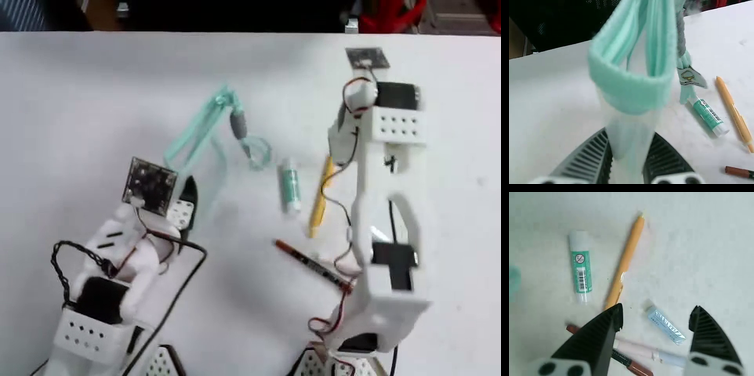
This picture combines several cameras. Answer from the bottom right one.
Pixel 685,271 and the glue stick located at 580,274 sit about 12 centimeters from each other.
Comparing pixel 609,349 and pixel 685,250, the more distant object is pixel 685,250.
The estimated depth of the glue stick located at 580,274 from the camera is 20 centimeters.
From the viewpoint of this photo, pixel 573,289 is 22 centimeters away.
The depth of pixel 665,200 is 19 centimeters.
